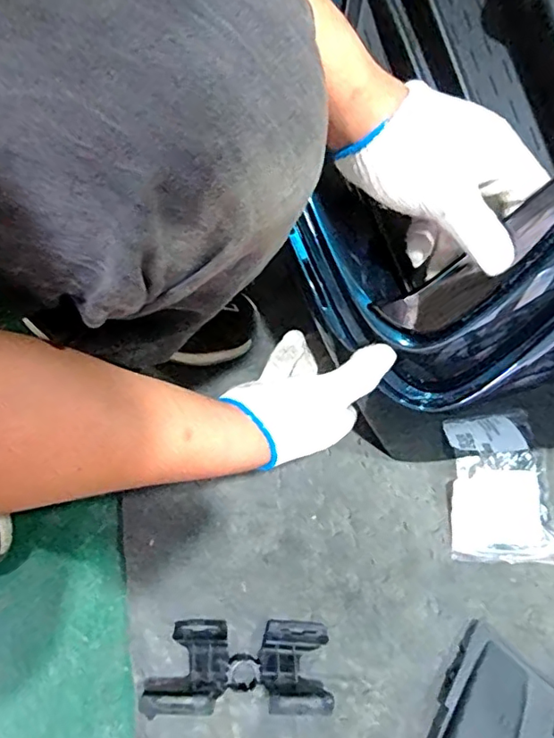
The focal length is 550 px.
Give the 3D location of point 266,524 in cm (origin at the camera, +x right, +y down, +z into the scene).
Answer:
(-1.0, 15.7, 54.8)

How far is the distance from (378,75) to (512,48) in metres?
0.150

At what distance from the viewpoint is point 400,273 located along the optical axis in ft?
1.466

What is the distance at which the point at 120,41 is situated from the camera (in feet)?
0.657

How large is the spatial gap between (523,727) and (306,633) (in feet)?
0.643

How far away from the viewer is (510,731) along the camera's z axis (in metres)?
0.440

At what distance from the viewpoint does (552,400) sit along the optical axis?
556 mm

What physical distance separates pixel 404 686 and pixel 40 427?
1.304 ft

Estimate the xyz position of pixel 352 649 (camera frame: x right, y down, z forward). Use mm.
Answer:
(69, 257, 491)

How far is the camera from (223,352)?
605mm

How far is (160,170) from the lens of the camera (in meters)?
0.217

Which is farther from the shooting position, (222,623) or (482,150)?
(222,623)

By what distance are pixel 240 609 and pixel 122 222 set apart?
0.400 metres

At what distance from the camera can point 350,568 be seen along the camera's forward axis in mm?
524

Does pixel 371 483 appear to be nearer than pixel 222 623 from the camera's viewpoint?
No

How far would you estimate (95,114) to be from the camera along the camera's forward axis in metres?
0.210

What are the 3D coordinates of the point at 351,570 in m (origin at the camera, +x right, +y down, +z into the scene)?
(0.072, 0.196, 0.523)

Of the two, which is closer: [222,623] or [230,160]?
[230,160]

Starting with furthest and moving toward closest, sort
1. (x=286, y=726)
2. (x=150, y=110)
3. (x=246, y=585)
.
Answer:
(x=246, y=585), (x=286, y=726), (x=150, y=110)

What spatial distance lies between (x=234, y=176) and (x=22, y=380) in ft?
0.471

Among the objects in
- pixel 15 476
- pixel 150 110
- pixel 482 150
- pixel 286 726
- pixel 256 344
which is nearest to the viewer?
pixel 150 110

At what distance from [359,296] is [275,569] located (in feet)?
0.905

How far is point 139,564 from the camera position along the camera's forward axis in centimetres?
53.6
